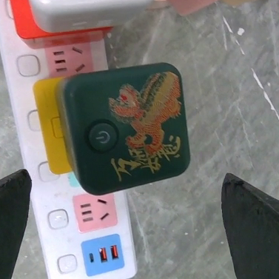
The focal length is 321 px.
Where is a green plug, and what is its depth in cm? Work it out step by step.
Pixel: (127, 127)
Edges: (115, 69), (135, 186)
Apparent span = sqrt((135 - 115)^2 + (186 - 69)^2) = 119 px
True span ≈ 5.5 cm
Distance = focal length * true span / apparent span = 321 * 5.5 / 119 = 14.8 cm
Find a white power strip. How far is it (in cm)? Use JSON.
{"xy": [61, 245], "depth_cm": 27.1}
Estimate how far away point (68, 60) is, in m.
0.247
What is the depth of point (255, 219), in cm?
10.4
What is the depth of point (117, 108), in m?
0.143
